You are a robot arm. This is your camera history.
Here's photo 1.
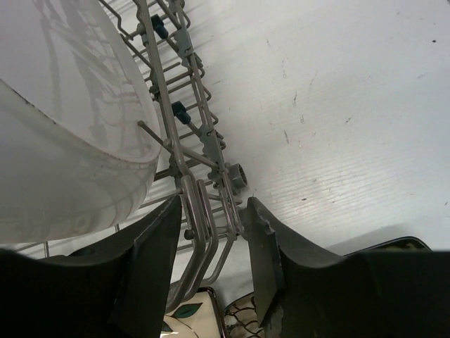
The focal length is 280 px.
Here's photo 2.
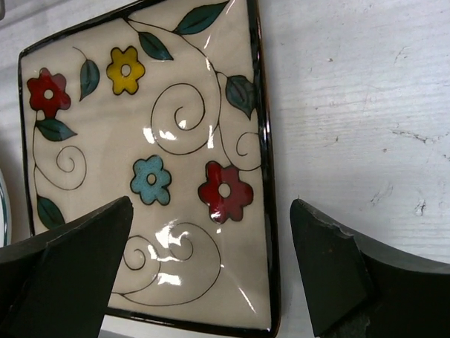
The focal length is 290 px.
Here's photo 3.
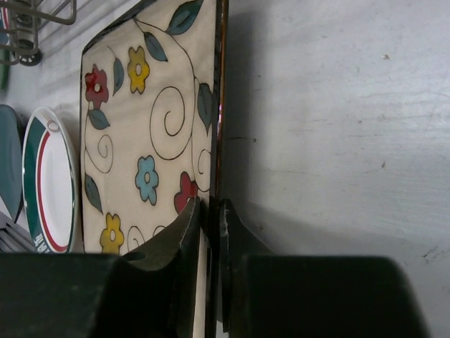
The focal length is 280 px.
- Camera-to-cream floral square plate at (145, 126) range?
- 19.2 cm
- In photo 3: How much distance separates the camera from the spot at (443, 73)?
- 10.1 cm
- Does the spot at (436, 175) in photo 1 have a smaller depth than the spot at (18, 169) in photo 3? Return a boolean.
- True
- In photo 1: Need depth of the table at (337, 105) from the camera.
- 28.5 cm
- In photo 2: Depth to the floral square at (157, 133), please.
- 19.9 cm
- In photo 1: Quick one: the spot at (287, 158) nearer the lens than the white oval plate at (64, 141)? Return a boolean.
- False
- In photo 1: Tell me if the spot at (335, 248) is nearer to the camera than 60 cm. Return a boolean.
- True
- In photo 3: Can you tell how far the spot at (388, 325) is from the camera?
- 2.9 cm
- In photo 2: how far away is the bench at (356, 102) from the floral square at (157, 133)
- 12.5 cm
